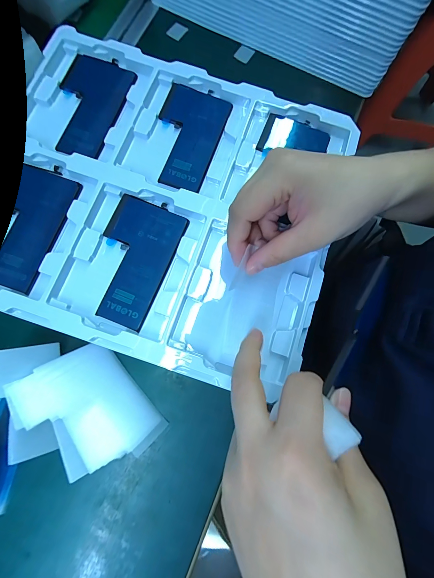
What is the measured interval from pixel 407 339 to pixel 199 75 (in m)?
0.303

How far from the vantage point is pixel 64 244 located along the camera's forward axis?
0.234 metres

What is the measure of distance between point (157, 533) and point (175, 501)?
1.10 inches

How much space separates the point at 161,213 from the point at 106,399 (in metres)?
0.174

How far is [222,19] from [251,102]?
0.182 metres

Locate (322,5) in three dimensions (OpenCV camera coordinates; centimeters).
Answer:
(11.4, -30.9, 29.6)

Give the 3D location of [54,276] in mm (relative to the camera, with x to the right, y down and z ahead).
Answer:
(-136, -11, 227)

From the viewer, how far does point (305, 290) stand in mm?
235

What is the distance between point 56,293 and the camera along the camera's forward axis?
0.226 m

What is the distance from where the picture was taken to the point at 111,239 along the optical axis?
0.240m

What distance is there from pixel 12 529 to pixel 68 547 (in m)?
0.051

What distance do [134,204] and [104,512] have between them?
27.7 cm

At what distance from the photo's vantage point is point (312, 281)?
237 mm

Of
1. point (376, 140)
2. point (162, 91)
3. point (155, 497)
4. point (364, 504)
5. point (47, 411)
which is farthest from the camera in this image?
point (376, 140)

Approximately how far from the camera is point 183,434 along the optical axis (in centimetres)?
26.0

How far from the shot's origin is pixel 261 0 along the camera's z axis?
31.8 centimetres

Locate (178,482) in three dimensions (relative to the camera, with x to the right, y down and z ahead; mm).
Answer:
(-36, 179, 251)

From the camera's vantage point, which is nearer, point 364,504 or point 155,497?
point 364,504

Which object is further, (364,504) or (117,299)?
(117,299)

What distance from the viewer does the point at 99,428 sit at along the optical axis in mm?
231

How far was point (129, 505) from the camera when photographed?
24.2cm

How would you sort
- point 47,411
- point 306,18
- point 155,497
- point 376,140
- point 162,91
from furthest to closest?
point 376,140 > point 306,18 > point 162,91 > point 155,497 > point 47,411

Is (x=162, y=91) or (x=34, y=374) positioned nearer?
(x=34, y=374)
